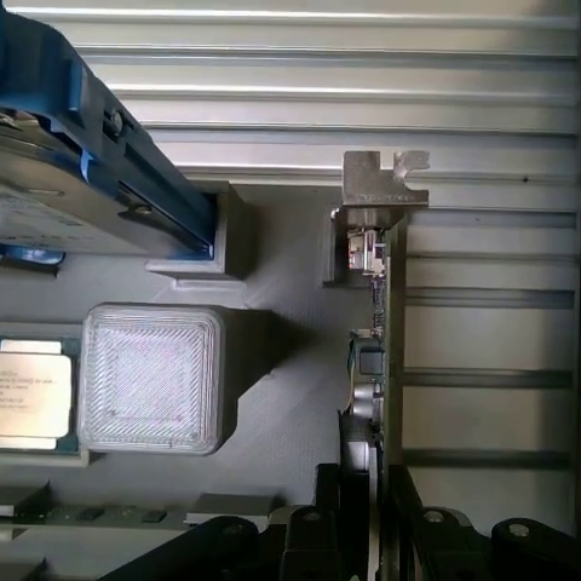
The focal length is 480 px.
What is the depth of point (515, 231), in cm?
23.8
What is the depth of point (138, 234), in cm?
17.2
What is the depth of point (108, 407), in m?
0.089
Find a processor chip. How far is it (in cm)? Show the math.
Position in the image: (26, 392)
Opposite edges: (23, 437), (27, 354)
Size in the image = sqrt((27 - 23)^2 + (437 - 354)^2) = 83 px
Physical size: about 3.8 cm
Depth = focal length * physical size / size in the image = 480 * 3.8 / 83 = 22.0 cm
